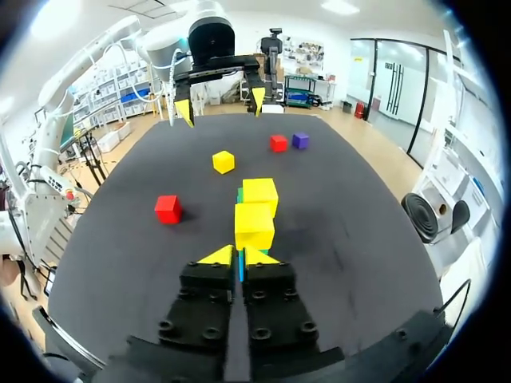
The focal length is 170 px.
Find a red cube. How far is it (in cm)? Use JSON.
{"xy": [168, 207], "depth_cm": 21.8}
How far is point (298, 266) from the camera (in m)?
0.18
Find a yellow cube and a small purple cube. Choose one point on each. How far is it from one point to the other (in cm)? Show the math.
Yellow cube: at (254, 229), depth ≈ 12.4 cm
Small purple cube: at (300, 139), depth ≈ 38.3 cm
Offset in the image plane ≈ 19.4 cm
Depth offset = 38.3 − 12.4 = 25.9 cm
Distance = √(offset in the image plane² + depth offset²) = √(19.4² + 25.9²) = 32.4 cm
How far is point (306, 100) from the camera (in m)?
3.61
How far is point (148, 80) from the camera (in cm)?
309.7
